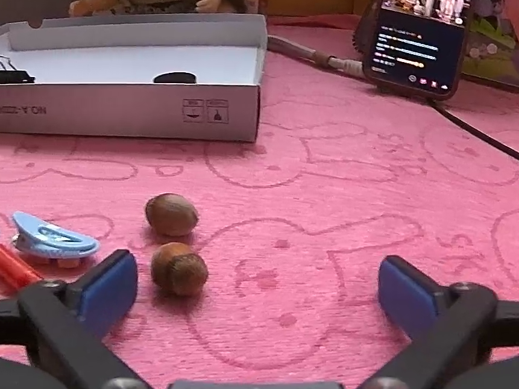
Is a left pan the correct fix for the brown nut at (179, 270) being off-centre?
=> Yes.
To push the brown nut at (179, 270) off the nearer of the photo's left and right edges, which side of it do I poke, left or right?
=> Right.
